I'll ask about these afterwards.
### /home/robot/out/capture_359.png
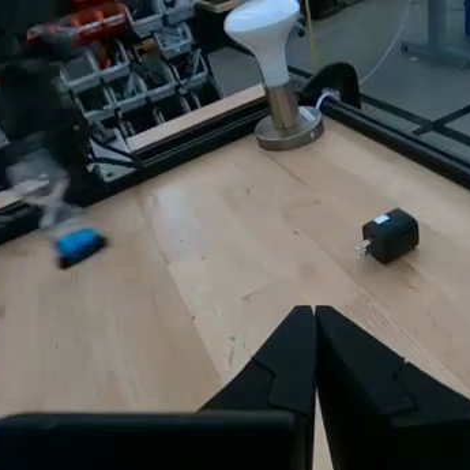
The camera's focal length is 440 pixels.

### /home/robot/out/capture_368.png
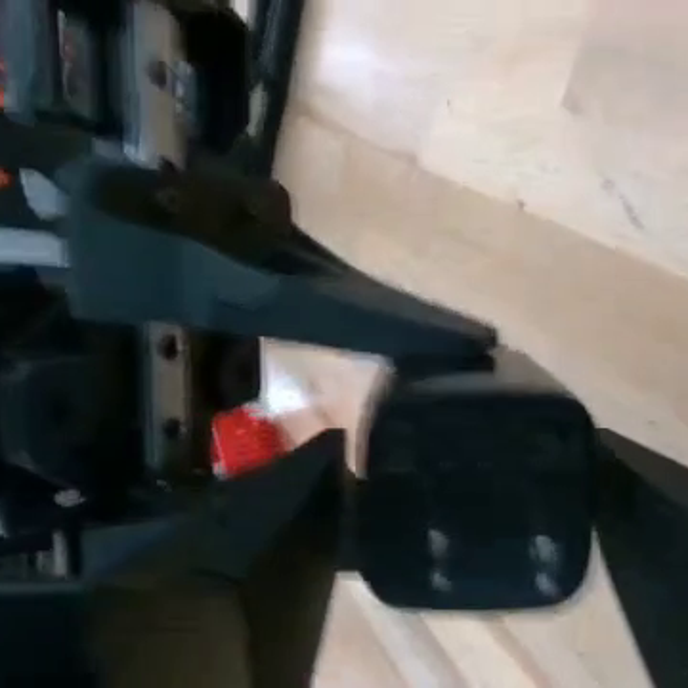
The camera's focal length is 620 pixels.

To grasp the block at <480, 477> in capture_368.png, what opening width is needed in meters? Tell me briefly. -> 0.034m or so.
